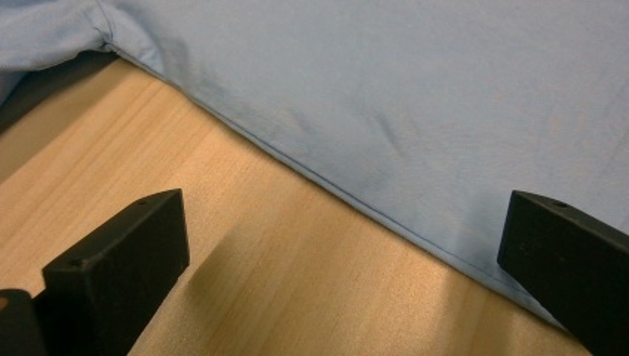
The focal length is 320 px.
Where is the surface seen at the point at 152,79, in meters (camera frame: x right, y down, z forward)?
(-0.083, -0.050, 0.163)

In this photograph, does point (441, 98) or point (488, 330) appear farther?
point (441, 98)

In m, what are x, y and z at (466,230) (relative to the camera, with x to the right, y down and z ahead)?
(0.061, 0.021, 0.128)

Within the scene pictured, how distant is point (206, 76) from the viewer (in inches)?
6.14

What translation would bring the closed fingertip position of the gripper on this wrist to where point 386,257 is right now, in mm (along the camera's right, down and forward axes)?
(18, 23, 11)

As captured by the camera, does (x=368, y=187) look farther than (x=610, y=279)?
Yes

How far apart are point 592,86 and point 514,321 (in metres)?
0.128

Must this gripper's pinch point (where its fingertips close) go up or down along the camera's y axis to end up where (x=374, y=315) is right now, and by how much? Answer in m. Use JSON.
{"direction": "down", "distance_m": 0.041}

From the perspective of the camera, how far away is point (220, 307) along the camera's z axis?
0.380 feet

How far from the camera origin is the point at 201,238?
12.6 centimetres

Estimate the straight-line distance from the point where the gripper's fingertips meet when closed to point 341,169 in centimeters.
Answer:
2.8

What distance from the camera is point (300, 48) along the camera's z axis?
0.163m

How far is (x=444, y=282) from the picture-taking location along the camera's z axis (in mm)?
120

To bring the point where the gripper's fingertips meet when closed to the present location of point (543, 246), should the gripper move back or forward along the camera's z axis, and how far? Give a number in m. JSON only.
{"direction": "back", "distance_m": 0.034}

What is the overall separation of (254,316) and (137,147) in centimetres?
9.2

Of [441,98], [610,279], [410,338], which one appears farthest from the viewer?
[441,98]

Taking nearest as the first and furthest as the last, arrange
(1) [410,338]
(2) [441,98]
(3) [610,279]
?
(3) [610,279]
(1) [410,338]
(2) [441,98]

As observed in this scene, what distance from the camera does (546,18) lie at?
0.568ft

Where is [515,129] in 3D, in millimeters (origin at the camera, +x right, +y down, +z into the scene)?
(94, -23, 151)

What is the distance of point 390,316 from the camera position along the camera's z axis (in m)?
0.114

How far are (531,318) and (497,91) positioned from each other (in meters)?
0.107

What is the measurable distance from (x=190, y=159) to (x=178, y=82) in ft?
0.140

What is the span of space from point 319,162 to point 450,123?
0.064 metres

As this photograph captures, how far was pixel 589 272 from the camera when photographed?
6.9 cm

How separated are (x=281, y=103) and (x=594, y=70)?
0.159 meters

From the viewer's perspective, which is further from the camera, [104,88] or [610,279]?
[104,88]

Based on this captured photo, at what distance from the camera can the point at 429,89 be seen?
6.17 inches
